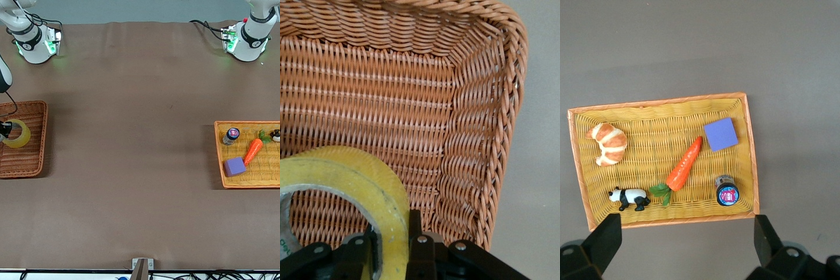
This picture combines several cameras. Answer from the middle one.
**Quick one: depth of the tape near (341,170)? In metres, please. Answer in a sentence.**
In this image, the depth of the tape near (341,170) is roughly 0.11 metres.

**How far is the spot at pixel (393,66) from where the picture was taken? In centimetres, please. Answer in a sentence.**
The distance between the lens and the spot at pixel (393,66) is 22 centimetres.

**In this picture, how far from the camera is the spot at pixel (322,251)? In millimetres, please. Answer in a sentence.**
Seen from the camera, the spot at pixel (322,251) lies at a depth of 105 millimetres.

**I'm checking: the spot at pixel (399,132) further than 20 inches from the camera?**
No.

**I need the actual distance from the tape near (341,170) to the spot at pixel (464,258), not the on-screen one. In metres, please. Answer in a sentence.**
The Euclidean distance from the tape near (341,170) to the spot at pixel (464,258) measures 0.07 metres.

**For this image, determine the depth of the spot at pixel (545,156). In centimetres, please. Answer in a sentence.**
In camera coordinates, the spot at pixel (545,156) has a depth of 26 centimetres.

